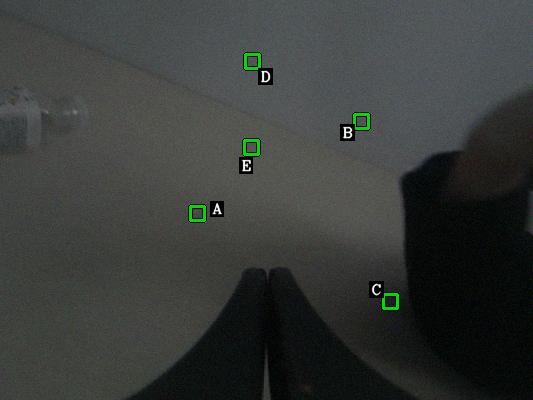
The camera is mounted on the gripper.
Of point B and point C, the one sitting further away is point B.
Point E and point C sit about 295 mm from each other.
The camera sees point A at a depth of 471 mm.
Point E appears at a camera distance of 626 mm.
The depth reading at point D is 657 mm.
